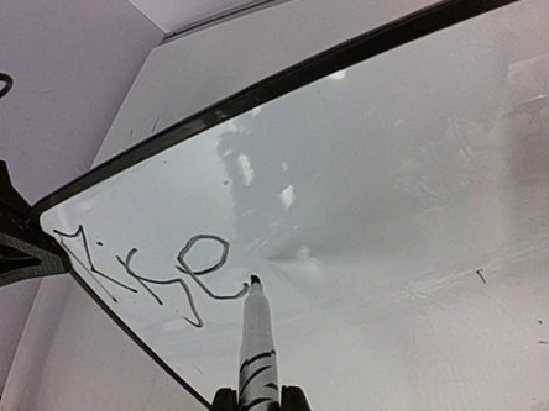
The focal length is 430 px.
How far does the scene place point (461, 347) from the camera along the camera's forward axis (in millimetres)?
158

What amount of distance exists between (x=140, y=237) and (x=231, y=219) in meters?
0.048

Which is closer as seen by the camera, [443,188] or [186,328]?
[443,188]

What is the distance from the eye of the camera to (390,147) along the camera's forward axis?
115mm

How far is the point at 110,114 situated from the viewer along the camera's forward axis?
720 millimetres

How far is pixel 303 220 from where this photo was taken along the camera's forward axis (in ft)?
0.460

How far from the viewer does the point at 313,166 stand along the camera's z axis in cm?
12.6

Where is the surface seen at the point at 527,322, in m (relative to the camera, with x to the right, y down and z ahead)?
(0.097, 0.046, 0.140)

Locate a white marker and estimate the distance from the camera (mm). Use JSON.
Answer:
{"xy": [256, 354], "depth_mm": 106}

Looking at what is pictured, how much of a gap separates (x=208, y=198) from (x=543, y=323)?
137mm

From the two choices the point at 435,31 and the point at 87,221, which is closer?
the point at 435,31

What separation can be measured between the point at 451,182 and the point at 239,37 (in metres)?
0.513

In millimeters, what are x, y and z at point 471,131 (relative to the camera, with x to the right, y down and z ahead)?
(53, -20, 105)

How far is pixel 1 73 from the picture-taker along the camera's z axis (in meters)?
0.557

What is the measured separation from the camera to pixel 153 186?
0.497 feet

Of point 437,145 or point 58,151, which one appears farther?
point 58,151

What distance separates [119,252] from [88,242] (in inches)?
0.71

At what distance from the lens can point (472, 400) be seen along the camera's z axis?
0.179 metres
